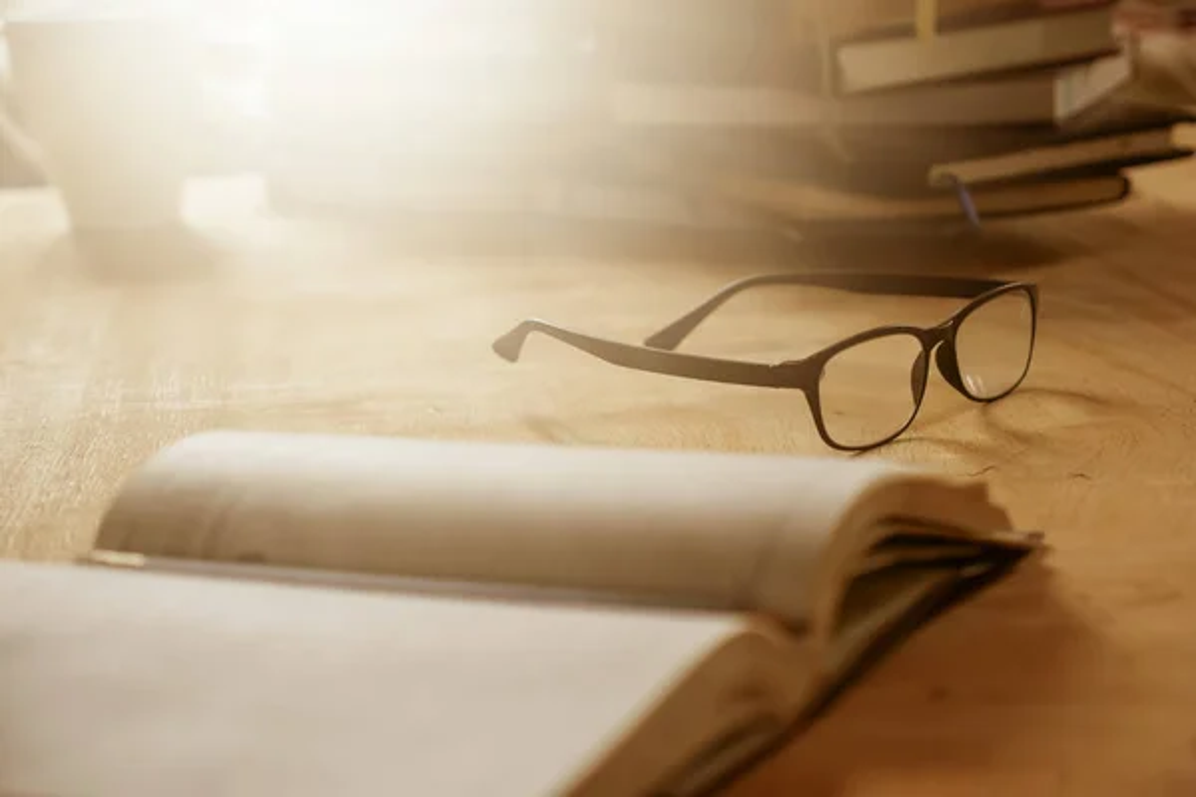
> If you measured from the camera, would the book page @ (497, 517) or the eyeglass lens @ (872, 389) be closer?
The book page
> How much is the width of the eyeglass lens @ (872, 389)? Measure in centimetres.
4.3 cm
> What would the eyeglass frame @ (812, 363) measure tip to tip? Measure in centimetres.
16.8 cm
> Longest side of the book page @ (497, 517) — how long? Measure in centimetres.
18.4 cm
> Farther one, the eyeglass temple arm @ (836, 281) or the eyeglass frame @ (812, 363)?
The eyeglass temple arm
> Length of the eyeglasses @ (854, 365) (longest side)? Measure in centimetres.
17.3 cm
